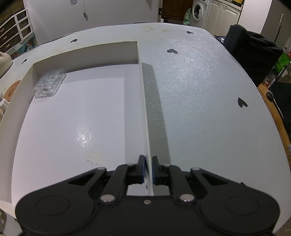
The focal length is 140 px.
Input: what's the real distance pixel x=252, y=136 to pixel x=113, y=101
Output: distance from pixel x=252, y=136 to pixel x=113, y=101 is roughly 25.4 cm
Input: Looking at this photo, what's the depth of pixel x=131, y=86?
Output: Pixel x=131, y=86 appears at a camera distance of 23.5 cm.
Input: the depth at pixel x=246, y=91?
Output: From the viewpoint of this photo, pixel x=246, y=91 is 24.9 cm away.
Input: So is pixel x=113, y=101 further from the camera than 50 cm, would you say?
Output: No.
